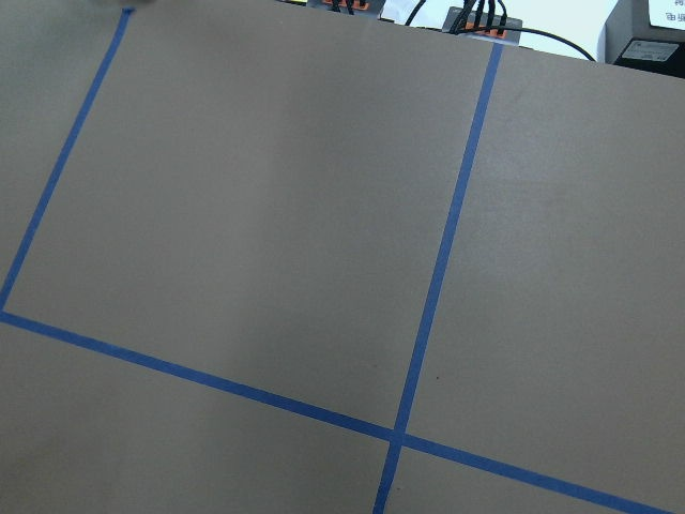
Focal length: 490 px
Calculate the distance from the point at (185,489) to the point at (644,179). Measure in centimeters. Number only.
50.0
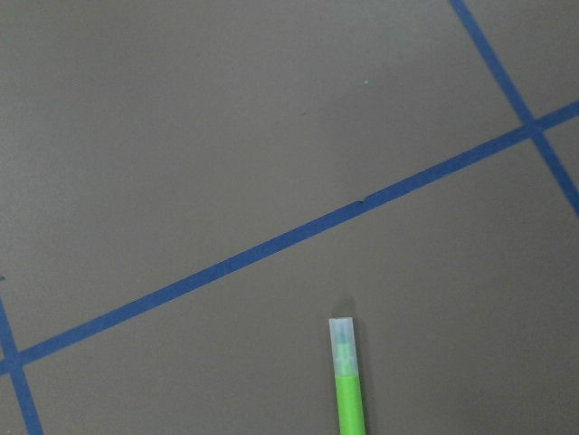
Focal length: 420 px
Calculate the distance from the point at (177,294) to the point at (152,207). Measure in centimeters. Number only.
4.6
